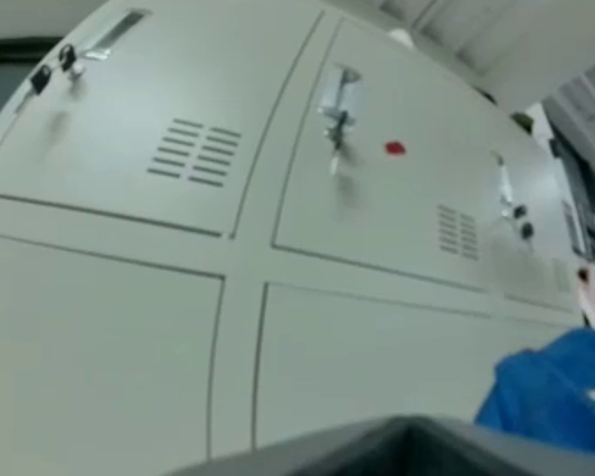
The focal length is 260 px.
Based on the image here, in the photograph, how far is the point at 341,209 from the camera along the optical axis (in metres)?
0.256

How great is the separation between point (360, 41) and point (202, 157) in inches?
12.85

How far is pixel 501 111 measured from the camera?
462 mm

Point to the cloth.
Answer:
[580,387]

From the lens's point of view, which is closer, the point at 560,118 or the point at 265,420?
the point at 265,420

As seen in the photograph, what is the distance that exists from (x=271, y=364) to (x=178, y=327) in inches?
2.82

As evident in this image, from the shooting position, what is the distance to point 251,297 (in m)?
0.208

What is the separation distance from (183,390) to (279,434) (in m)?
0.075

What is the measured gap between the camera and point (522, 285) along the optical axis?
0.921 feet

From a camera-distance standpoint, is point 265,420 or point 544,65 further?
point 544,65

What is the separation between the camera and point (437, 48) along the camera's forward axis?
3.881ft

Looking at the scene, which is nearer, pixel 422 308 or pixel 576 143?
pixel 422 308

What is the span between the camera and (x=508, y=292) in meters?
0.268

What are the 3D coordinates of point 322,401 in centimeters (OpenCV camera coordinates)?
(1.1, 12.5, 18.5)

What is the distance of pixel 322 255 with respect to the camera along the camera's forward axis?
9.21 inches

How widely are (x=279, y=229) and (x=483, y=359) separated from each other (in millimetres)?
258

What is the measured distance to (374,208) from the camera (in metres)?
0.266

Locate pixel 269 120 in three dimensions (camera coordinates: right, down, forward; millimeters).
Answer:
(-33, -118, 277)
